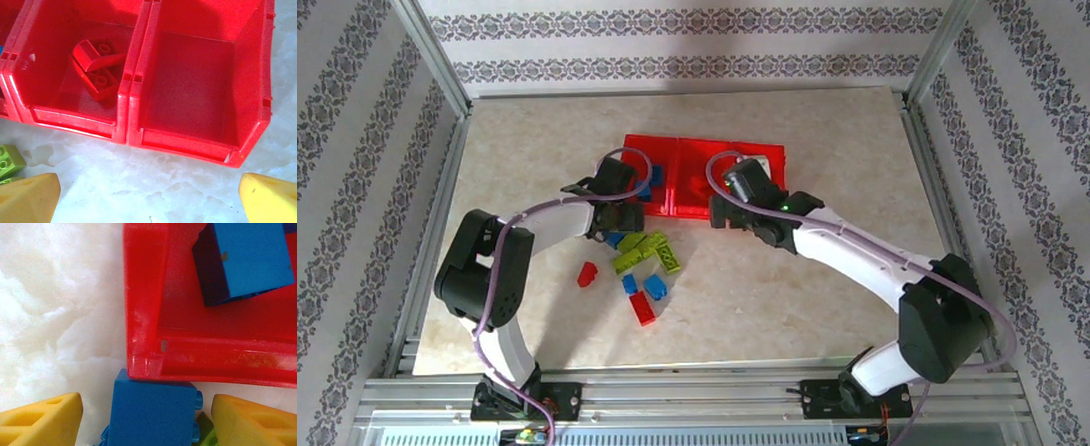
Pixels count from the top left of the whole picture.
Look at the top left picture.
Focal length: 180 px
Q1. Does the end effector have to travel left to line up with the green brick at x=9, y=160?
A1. Yes

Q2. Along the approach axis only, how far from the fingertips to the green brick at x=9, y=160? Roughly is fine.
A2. The along-axis distance from the fingertips to the green brick at x=9, y=160 works out to 10 centimetres.

